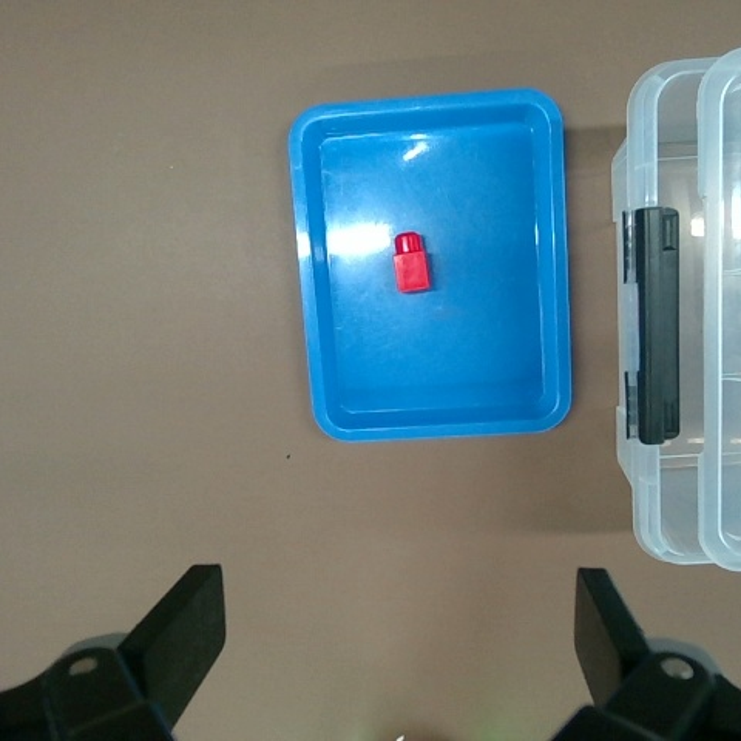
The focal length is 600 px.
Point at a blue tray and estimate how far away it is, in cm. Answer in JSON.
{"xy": [465, 355], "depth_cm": 63.1}
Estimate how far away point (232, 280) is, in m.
0.628
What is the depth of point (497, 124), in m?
0.592
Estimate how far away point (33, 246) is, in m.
0.629
